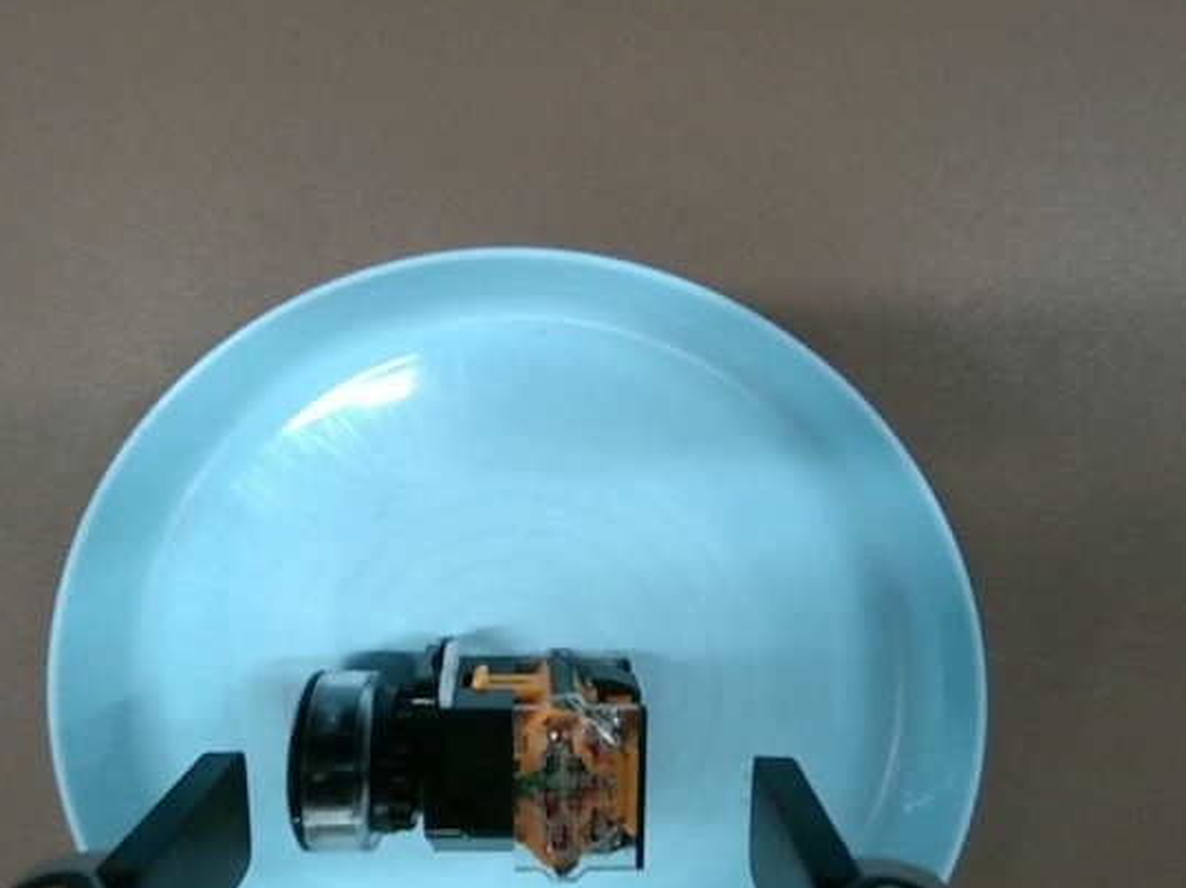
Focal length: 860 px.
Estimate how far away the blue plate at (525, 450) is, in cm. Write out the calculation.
Real size ≈ 17.9 cm
Opposite edges: (56, 624), (975, 624)
Apparent size = 975 − 56 = 919 px
Distance = focal length × real size / apparent size = 860 × 17.9 / 919 = 16.8 cm
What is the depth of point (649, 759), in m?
0.183
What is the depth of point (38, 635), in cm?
18.8
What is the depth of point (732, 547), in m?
0.175
